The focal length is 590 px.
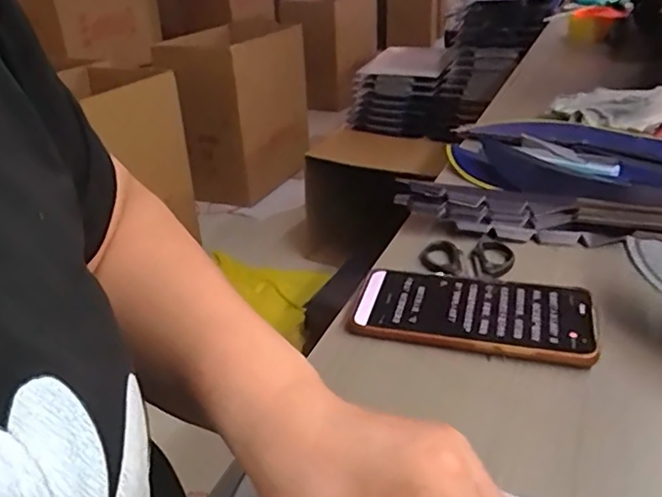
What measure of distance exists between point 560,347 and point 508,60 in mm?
1720

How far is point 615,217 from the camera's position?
1.731 feet

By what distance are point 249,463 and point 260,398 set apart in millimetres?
27

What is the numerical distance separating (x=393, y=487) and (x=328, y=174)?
6.217ft

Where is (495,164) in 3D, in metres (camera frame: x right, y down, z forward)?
(0.185, -0.095, 0.677)

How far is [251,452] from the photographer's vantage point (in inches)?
9.45

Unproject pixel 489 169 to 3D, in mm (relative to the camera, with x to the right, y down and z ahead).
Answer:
(179, -90, 681)

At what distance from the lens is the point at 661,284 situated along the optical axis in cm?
39.6

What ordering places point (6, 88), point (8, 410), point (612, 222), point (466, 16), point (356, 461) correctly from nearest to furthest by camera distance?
1. point (8, 410)
2. point (6, 88)
3. point (356, 461)
4. point (612, 222)
5. point (466, 16)

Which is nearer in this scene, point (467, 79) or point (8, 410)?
point (8, 410)

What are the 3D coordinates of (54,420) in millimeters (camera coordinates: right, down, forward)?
(-76, 47, 158)

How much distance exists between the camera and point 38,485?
14.9 centimetres

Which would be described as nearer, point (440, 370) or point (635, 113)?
point (440, 370)

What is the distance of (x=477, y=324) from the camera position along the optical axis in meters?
0.41

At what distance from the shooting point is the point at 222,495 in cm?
29.2

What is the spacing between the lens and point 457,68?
2035 mm

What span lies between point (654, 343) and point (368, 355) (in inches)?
7.55

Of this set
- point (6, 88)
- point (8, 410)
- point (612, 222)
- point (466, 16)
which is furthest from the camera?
point (466, 16)

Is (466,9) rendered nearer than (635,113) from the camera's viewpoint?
No

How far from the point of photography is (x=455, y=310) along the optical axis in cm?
42.8

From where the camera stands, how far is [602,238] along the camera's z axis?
53.0 centimetres

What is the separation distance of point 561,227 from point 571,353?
0.19m

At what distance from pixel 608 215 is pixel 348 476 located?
409mm
